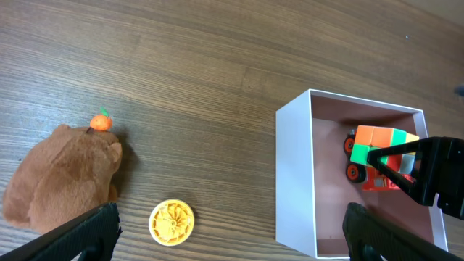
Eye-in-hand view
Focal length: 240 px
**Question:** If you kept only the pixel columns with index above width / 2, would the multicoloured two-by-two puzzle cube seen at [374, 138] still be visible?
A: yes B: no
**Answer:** A: yes

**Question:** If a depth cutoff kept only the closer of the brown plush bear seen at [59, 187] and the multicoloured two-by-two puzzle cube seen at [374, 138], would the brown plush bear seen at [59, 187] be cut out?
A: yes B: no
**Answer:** B: no

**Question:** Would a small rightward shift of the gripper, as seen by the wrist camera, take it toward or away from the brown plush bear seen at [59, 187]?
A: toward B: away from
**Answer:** B: away from

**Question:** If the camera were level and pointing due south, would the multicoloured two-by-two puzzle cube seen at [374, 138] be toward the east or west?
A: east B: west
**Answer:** B: west

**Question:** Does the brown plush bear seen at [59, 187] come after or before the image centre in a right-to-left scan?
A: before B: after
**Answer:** B: after

